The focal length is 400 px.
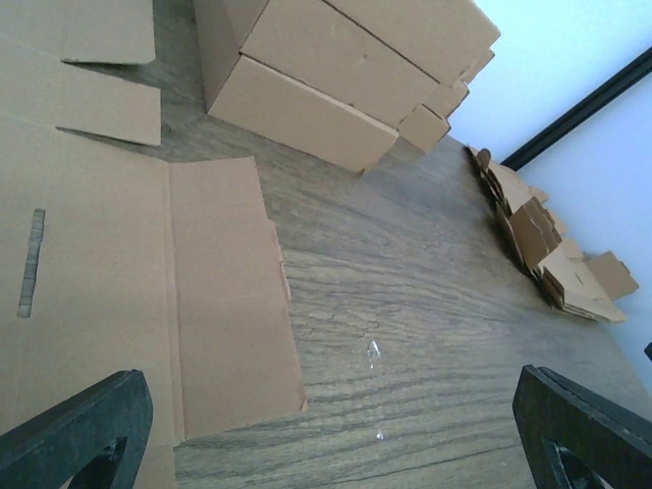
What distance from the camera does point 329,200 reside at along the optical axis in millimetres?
376

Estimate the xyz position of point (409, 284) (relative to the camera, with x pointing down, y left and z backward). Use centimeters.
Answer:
(3.5, -7.5, -37.9)

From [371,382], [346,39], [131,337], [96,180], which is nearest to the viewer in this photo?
[131,337]

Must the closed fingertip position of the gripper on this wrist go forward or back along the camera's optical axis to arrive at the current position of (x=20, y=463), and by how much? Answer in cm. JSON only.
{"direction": "back", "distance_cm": 3.7}

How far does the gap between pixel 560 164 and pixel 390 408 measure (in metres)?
0.814

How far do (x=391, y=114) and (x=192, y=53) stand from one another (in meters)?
0.196

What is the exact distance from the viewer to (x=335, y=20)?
288mm

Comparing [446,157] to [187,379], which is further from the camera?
[446,157]

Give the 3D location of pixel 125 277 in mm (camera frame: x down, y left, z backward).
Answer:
(15, 106, -207)

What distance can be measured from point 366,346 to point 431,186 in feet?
1.077

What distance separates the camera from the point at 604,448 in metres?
0.065

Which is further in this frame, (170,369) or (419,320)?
(419,320)

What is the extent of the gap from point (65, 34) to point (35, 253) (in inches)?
6.95

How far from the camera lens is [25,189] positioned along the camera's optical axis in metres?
0.200

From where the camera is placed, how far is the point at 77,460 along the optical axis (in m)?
0.070

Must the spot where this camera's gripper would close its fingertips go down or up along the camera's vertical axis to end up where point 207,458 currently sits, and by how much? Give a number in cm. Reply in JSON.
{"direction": "down", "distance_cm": 6.4}

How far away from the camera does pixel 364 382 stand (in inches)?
10.76

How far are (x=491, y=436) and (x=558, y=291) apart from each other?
0.310 m

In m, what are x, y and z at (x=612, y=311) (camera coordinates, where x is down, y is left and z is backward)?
(0.110, -0.492, -0.687)

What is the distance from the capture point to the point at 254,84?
0.316 meters

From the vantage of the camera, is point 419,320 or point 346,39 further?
point 419,320

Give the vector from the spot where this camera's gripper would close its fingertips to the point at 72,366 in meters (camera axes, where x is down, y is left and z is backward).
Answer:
(0.016, 0.111, -0.075)

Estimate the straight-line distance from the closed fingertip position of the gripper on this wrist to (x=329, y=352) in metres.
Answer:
0.178

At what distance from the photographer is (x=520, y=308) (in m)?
0.513

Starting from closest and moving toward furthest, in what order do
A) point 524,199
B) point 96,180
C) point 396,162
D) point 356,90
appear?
1. point 96,180
2. point 356,90
3. point 396,162
4. point 524,199

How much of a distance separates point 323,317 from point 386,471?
10.5cm

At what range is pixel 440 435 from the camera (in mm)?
290
